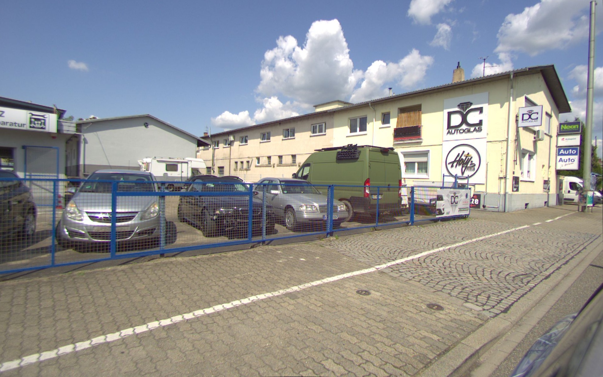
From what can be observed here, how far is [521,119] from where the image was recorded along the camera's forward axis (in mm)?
16563

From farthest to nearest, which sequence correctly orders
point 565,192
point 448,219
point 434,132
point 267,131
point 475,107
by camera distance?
point 267,131
point 565,192
point 434,132
point 475,107
point 448,219

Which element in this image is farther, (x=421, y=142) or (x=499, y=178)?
(x=421, y=142)

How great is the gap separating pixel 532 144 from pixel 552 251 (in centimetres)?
1473

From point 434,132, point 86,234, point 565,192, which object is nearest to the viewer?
point 86,234

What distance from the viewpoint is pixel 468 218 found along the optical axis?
12.7 metres

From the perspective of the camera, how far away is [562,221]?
13.4 m

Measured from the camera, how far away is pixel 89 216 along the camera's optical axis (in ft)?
16.9

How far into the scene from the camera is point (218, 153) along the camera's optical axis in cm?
4298

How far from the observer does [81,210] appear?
5.31 m

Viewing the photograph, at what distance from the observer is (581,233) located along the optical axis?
986 cm

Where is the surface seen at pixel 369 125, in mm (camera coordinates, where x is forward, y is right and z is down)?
(23786, 5510, -4345)

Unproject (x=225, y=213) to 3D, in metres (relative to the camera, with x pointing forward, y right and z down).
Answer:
(7.05, -1.61, 0.63)

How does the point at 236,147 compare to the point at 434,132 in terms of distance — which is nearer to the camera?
the point at 434,132

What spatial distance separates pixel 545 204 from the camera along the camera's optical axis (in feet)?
68.7

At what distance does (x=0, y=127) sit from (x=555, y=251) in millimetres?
16137

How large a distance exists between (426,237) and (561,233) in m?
5.01

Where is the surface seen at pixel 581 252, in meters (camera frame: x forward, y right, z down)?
(7.12, 6.48, 1.47)

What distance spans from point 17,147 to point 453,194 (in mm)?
15925

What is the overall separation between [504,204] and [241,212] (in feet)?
52.3

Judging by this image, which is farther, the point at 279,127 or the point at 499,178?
the point at 279,127

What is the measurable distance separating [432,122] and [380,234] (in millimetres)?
14298

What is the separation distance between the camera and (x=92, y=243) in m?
5.20
